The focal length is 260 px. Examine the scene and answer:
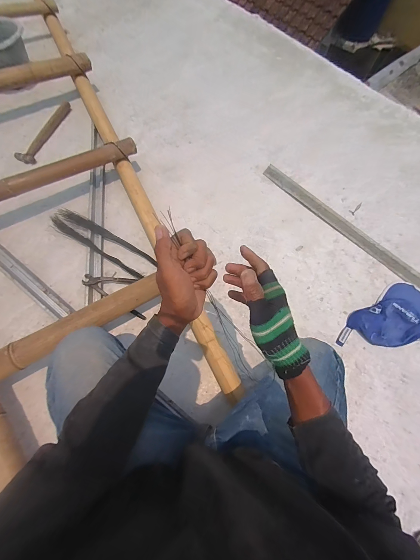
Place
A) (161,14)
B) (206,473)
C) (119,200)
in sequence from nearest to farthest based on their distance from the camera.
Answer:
(206,473), (119,200), (161,14)

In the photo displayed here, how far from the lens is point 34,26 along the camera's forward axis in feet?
3.881

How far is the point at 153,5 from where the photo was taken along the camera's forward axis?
141.0cm

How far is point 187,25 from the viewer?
133.8cm

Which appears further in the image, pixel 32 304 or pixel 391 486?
pixel 32 304

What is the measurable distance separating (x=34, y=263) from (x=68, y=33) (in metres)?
1.184

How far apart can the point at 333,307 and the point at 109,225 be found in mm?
807

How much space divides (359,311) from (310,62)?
3.954 ft

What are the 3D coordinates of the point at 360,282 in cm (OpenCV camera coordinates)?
(50.5, 0.7, 86.4)

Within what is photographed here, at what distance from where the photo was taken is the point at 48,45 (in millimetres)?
1255

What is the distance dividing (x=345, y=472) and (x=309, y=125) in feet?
4.049

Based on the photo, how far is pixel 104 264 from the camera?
84.5 cm

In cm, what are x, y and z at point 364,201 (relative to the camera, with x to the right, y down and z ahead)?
(58.6, -29.6, 97.2)

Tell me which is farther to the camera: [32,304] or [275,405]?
[32,304]

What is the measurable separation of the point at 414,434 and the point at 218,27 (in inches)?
75.53

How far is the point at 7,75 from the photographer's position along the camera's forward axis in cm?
92.7

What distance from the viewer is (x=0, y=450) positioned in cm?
58.5

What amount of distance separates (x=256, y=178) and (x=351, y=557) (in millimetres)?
1003

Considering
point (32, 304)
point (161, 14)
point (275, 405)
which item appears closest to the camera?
point (275, 405)

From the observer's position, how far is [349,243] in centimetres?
91.4

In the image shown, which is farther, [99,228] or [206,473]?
[99,228]

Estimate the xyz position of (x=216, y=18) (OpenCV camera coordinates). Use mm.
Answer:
(36, -1371, 1346)

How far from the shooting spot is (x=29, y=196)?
2.825 ft
